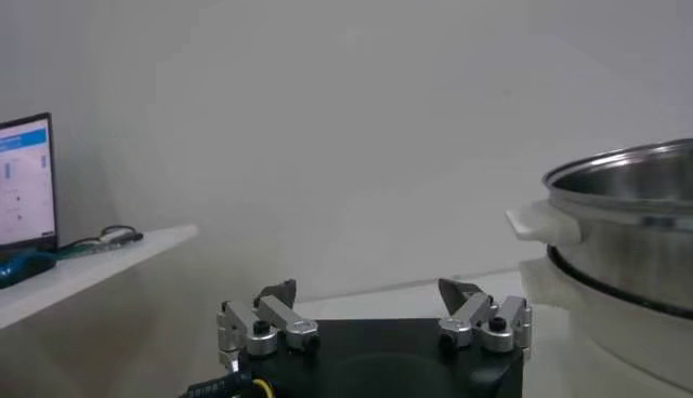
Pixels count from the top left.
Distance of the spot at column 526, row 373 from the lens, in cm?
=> Maybe 40.1cm.
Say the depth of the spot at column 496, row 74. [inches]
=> I'd say 23.9in.
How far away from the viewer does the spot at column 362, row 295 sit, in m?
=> Maybe 0.690m.
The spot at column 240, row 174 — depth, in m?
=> About 0.696m.
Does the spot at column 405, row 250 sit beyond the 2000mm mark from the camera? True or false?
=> false
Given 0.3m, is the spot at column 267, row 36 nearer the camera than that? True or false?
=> false
